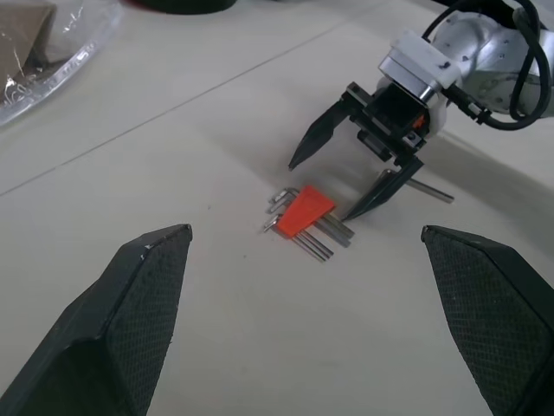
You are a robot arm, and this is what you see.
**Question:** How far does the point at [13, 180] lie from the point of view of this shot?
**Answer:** 24.7 cm

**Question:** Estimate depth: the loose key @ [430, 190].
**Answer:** 30.0 cm

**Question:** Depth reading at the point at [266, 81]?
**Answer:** 38.2 cm

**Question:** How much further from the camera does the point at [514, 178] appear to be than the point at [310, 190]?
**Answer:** 6.4 cm

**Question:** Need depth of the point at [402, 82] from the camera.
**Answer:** 22.4 cm

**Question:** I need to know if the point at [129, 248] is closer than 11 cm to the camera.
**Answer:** yes

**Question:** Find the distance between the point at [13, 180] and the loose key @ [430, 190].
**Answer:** 32.8 cm

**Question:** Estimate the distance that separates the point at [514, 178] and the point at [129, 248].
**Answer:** 37.3 cm

